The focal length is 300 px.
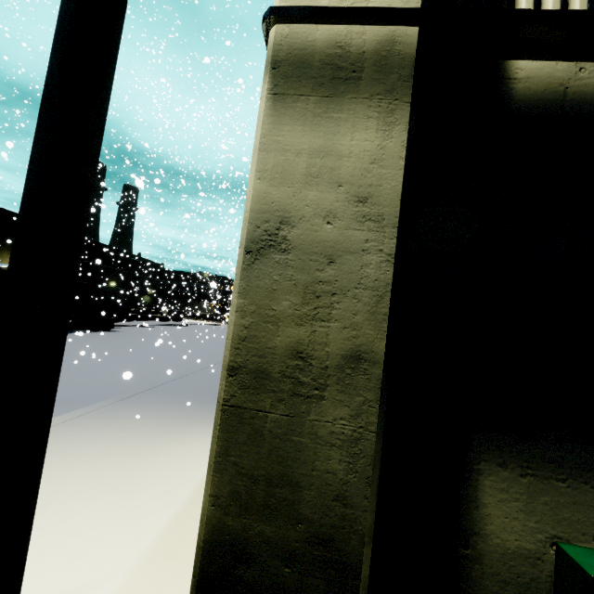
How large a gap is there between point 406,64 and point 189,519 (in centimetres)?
551

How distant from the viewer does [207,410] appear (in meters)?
8.61

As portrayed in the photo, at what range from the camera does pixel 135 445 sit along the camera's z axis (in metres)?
6.03

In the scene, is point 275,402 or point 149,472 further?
point 149,472

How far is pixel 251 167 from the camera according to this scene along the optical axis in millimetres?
1902

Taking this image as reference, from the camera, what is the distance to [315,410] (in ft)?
5.59

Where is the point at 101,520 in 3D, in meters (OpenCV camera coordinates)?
(-2.58, 2.95, 3.92)

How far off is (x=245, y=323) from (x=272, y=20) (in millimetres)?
1953

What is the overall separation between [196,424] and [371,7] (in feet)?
26.7

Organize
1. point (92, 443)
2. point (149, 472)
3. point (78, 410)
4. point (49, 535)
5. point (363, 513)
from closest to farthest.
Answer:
1. point (363, 513)
2. point (49, 535)
3. point (149, 472)
4. point (92, 443)
5. point (78, 410)

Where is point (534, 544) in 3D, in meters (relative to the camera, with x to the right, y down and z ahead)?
(1.38, 1.44, 1.73)

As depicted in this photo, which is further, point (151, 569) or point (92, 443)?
point (92, 443)

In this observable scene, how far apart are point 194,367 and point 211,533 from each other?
15.2 m

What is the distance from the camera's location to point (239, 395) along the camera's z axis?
5.75 feet

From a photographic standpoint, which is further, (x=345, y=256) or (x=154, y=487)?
(x=154, y=487)

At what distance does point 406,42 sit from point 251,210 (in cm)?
142

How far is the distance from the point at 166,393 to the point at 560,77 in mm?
10834

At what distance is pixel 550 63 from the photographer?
1.95 m

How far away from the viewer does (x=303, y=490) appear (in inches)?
65.9

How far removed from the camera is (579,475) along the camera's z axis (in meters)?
1.73

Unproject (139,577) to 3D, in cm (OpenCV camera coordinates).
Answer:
(-168, 300, 317)

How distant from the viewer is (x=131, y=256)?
52125mm

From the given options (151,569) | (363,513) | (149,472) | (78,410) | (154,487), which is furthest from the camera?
(78,410)
